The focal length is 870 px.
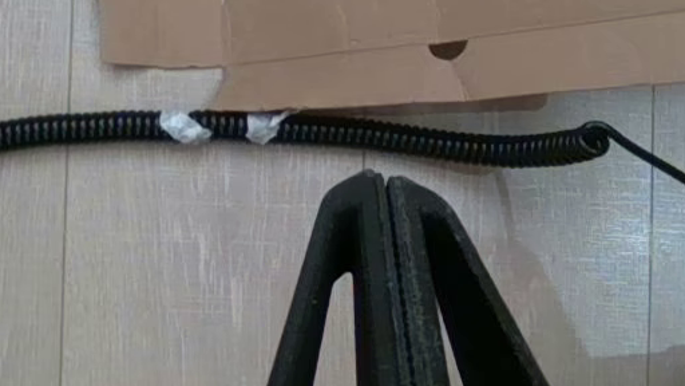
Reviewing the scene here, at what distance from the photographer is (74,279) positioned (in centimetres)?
60.7

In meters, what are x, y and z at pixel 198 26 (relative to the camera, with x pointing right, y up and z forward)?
(-0.102, 0.118, 0.614)

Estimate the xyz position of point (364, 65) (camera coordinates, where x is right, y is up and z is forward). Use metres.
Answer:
(0.014, 0.085, 0.583)

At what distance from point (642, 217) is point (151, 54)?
1.213ft

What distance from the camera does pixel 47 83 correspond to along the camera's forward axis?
24.05 inches

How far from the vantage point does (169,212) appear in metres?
0.612

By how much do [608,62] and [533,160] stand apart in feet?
0.268

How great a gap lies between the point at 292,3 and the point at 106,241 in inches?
8.35

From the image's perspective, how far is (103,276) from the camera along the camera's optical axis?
608 millimetres

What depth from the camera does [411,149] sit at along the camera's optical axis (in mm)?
602

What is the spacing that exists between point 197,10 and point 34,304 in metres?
0.239

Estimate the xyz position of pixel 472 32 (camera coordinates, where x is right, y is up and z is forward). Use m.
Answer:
(0.082, 0.102, 0.561)

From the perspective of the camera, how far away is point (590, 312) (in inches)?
24.56

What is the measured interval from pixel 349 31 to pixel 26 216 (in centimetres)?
26.2

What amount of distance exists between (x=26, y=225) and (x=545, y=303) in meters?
0.375

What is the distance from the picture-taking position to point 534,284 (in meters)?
0.623

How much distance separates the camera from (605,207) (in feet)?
2.059

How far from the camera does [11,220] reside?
606mm
